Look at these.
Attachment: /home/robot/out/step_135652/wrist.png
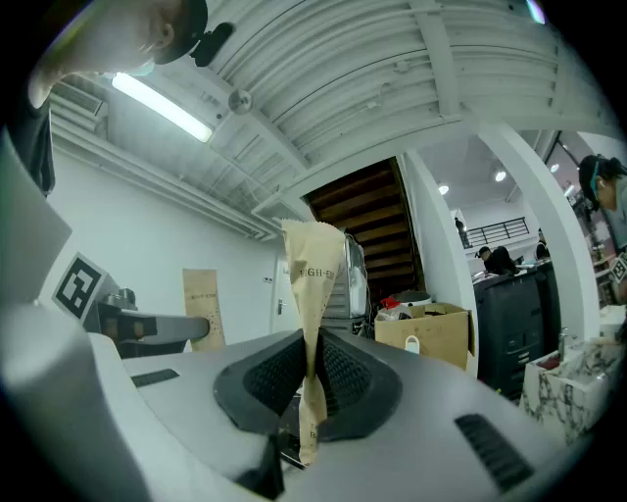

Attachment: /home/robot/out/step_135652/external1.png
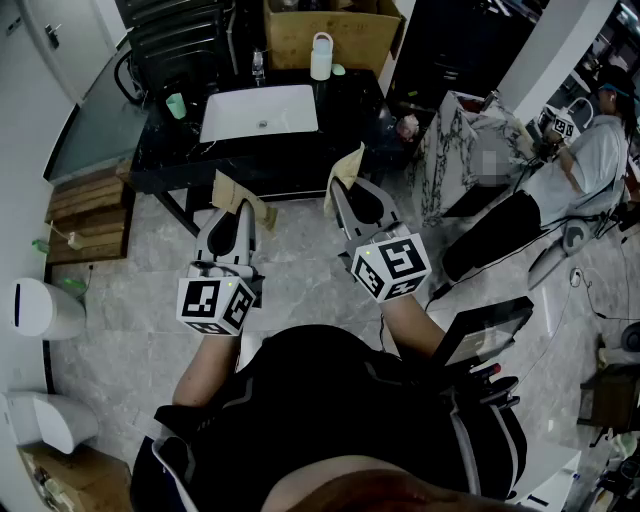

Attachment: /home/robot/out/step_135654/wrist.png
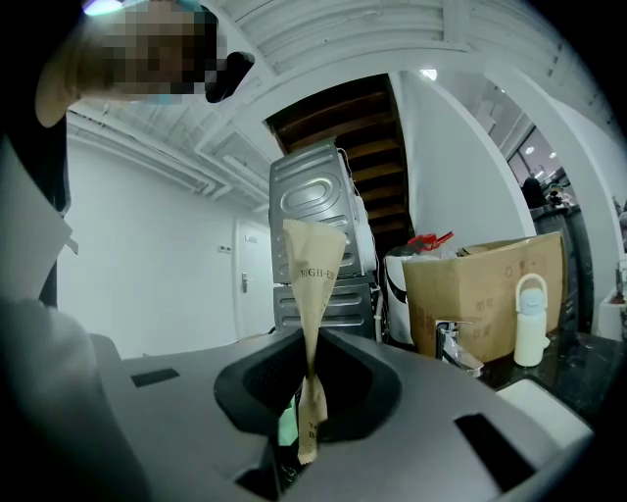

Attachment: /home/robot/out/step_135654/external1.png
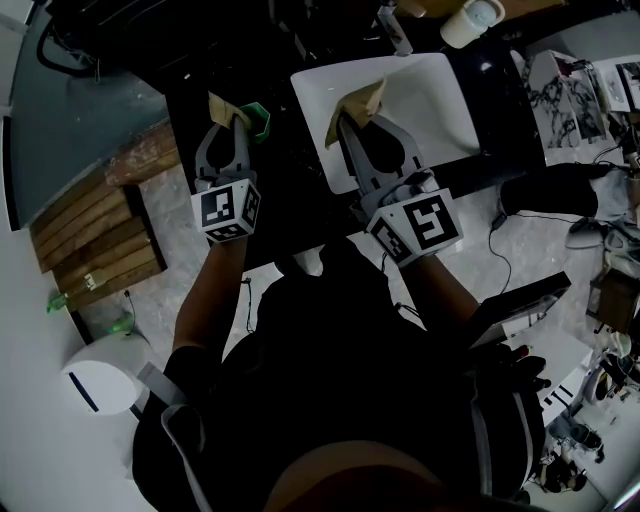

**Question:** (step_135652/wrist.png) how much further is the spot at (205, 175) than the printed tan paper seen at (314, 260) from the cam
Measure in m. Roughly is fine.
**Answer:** 1.6 m, approximately.

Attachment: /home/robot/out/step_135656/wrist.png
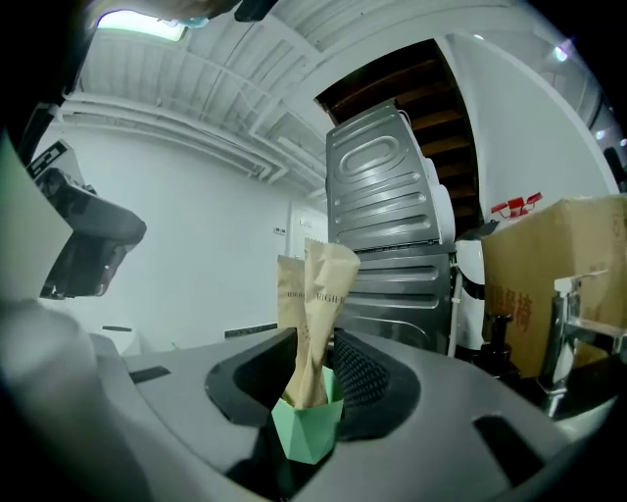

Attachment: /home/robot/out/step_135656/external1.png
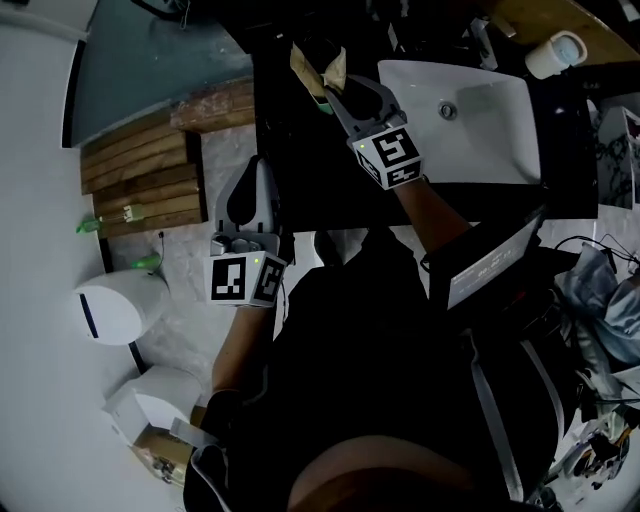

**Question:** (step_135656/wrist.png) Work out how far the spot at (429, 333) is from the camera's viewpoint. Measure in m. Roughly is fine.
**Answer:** I'd say 0.4 m.

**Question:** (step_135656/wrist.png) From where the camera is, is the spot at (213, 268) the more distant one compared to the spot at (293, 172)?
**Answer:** nope

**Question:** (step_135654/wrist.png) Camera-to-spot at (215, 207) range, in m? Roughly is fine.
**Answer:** Around 1.9 m.

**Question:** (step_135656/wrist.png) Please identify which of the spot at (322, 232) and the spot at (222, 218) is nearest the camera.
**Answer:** The spot at (222, 218) is closer to the camera.

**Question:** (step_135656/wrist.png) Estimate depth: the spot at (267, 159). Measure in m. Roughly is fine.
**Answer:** Roughly 1.7 m from the viewpoint.

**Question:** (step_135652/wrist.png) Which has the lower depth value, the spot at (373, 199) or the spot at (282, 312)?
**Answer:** The spot at (373, 199), by the look of it.

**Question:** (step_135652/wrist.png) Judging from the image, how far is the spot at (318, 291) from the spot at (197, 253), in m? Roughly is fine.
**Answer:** Looks like 2.5 m.

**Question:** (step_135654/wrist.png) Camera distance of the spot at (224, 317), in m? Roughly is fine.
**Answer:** Around 1.9 m.

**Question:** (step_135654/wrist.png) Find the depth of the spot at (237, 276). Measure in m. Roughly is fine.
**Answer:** 2.2 m or so.

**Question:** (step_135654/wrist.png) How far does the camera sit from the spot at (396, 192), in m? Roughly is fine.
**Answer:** I'd say 1.6 m.

